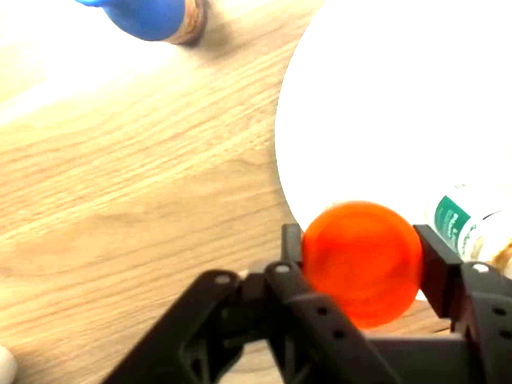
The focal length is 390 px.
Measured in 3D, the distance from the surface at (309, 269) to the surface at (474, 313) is 7.0 cm.
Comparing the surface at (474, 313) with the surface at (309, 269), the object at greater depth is the surface at (309, 269).
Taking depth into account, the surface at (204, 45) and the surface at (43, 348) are 26.2 cm apart.
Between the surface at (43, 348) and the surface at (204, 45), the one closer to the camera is the surface at (204, 45).
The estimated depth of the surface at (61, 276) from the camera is 29.5 cm.
